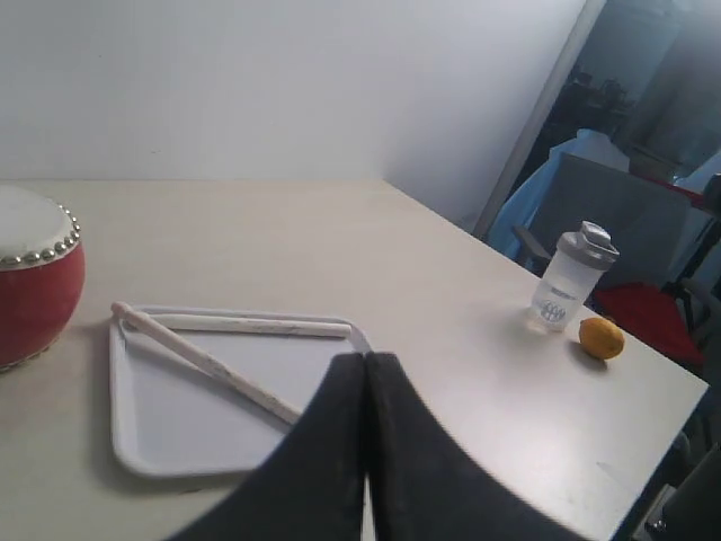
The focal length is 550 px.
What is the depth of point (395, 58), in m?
1.005
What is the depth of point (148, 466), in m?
0.381
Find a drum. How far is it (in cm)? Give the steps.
Pixel: (41, 250)
Endpoints: (42, 196), (42, 351)
Size in pixels = 351 - 196 = 155 px
Actual size: about 11.9 cm
Depth = focal length * actual size / size in pixels = 550 * 11.9 / 155 = 42.2 cm
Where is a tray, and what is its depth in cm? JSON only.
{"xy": [181, 423], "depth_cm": 42.5}
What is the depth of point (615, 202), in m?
1.650
